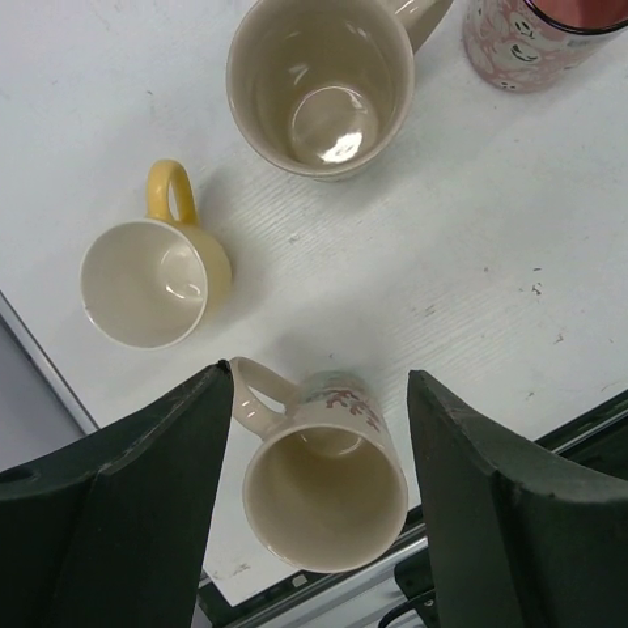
[request] Which way must the pink mug seen at [523, 45] move to reach the yellow mug seen at [155, 274], left or right?
A) left
B) right
[reply] A)
[request] in the picture, is the beige cup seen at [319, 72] down or up relative to the yellow mug seen at [155, 274]?
A) down
B) up
[reply] B)
[request] pick one, left or right: which side of the pink mug seen at [523, 45] is the beige cup on in the picture?
A) left
B) right
[reply] A)
[request] In the picture, does the path from the pink mug seen at [523, 45] to the yellow mug seen at [155, 274] go down or up?
A) up
B) down
[reply] B)
